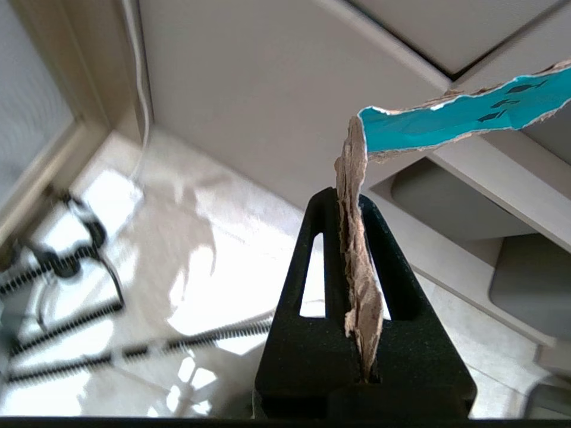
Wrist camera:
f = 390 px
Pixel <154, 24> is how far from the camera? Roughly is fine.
52 centimetres.
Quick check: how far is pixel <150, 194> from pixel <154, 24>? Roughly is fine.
43 centimetres.
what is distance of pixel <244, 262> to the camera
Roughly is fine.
87 centimetres.
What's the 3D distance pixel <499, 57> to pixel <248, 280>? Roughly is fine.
66 centimetres.
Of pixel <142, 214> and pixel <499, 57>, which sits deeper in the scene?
Pixel <142, 214>.
